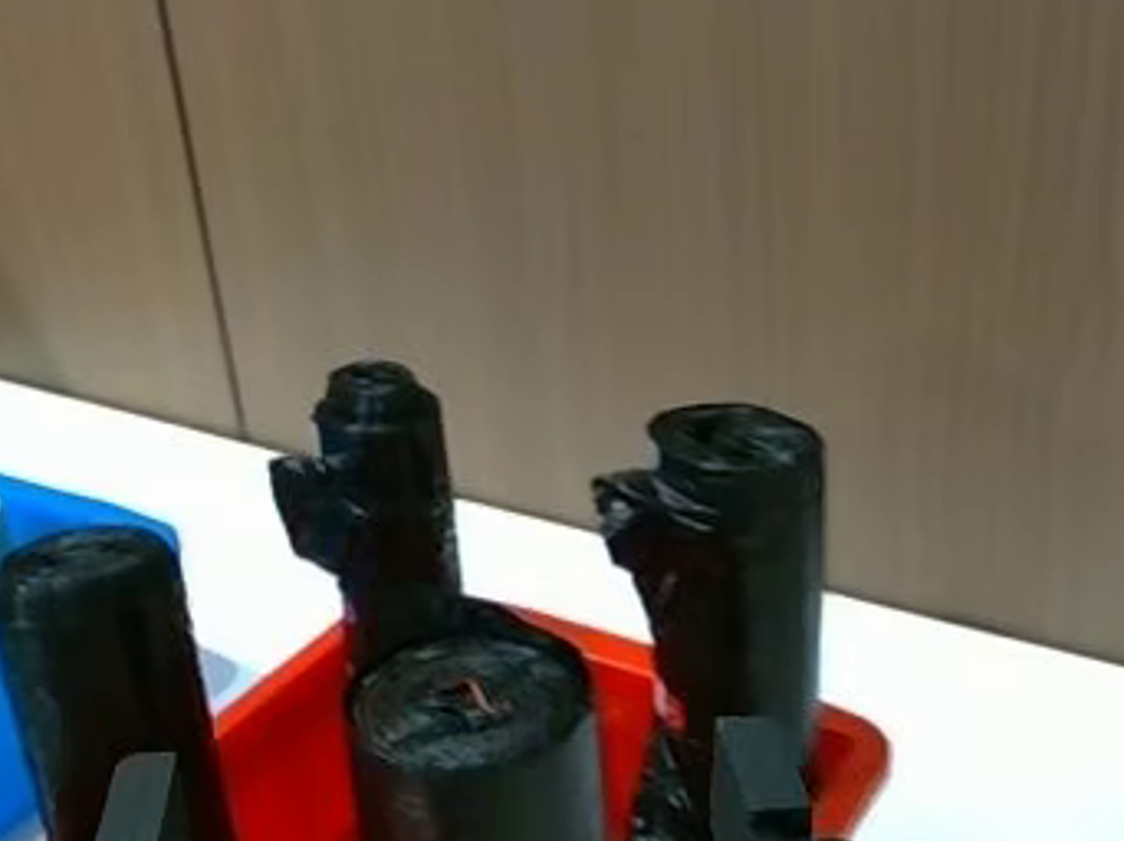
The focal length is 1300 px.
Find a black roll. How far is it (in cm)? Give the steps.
Location: (471, 724)
Edge pixels: (360, 826), (603, 816)
Size in the image = √((603 - 360)² + (826 - 816)²) = 243 px
Real size ≈ 4.4 cm
Depth = focal length · real size / size in the image = 1300 · 4.4 / 243 = 23.5 cm
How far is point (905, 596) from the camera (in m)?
0.528
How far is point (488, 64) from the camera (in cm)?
55.9
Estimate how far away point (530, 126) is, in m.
0.558
